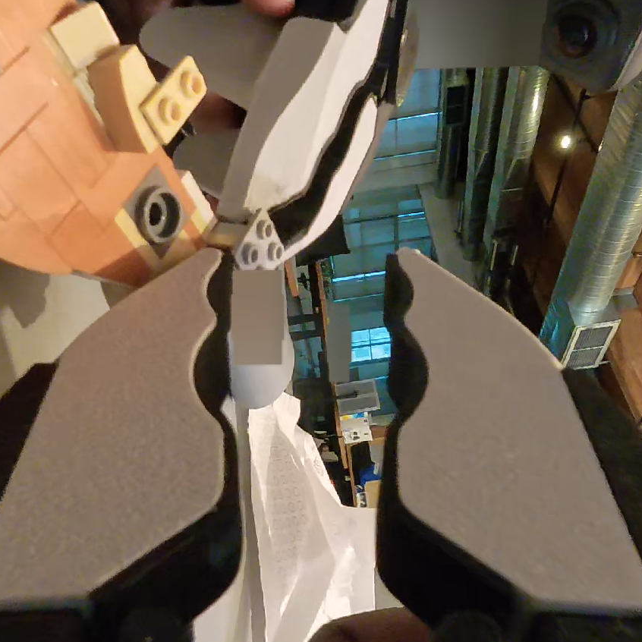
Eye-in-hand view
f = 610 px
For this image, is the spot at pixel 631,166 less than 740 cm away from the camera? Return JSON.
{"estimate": true}
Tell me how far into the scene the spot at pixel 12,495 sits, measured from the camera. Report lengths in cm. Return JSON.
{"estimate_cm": 7.3}
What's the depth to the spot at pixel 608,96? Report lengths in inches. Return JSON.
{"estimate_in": 177.1}
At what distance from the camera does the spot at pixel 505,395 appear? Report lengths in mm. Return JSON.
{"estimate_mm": 89}
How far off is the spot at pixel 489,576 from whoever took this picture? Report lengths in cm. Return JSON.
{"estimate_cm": 6.6}
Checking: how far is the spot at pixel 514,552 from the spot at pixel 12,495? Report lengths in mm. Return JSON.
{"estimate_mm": 58}
